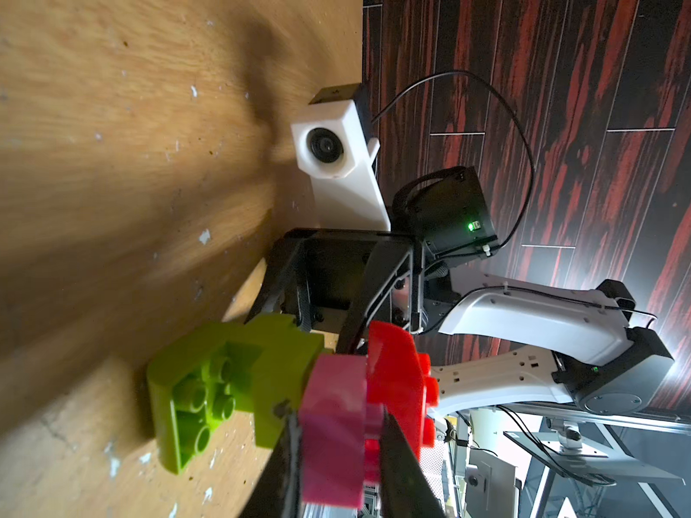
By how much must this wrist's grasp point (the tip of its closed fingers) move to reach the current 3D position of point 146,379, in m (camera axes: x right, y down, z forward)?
(-0.070, -0.010, 0.009)

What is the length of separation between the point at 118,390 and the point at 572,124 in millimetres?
798

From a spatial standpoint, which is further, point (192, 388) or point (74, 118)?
point (192, 388)

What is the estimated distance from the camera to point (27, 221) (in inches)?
2.65

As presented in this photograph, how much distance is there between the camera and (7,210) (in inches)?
2.51

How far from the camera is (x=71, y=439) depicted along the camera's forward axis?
3.10 inches

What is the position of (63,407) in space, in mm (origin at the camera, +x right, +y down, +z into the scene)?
(-78, 38, 77)

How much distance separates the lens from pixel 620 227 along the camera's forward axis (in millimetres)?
650

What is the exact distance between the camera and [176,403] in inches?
3.88

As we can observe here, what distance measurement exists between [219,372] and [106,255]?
56 millimetres

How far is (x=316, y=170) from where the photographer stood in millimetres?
169

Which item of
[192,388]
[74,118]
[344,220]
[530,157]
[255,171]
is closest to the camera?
[74,118]

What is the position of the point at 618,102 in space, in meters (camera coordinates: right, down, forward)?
(0.526, -0.284, 0.584)

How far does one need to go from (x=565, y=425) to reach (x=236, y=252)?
3.333 ft

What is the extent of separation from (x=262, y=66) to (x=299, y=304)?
14.2cm

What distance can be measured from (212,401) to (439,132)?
67.8cm

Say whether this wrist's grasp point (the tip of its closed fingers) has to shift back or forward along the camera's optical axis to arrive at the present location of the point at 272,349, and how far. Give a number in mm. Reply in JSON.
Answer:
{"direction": "forward", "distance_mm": 26}

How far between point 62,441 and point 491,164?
74.5 cm

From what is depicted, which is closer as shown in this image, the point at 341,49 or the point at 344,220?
the point at 344,220

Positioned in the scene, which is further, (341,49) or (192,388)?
(341,49)

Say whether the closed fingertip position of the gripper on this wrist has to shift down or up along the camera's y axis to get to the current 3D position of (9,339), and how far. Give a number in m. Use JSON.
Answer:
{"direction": "up", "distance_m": 0.034}

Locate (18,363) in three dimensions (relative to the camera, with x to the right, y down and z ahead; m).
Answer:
(-0.078, 0.023, 0.066)

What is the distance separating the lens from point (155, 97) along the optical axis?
0.334 feet

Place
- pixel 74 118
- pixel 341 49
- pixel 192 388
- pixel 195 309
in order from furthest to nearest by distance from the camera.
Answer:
pixel 341 49
pixel 195 309
pixel 192 388
pixel 74 118

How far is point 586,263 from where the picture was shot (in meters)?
0.685

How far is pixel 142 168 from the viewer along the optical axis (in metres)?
0.098

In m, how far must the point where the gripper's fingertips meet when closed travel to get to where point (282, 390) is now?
0.024
